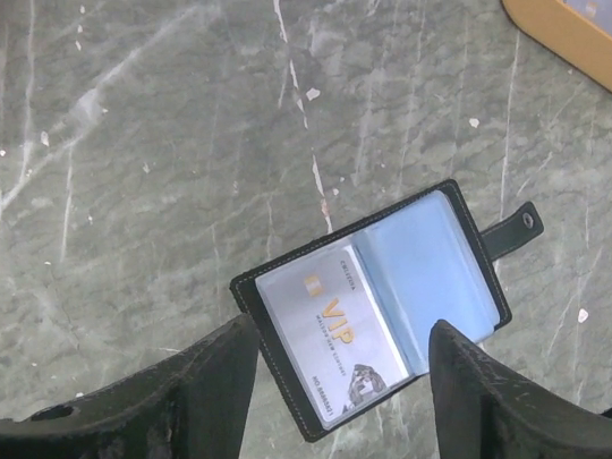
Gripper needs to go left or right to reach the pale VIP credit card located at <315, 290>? left
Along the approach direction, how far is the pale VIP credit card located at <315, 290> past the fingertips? around 3 in
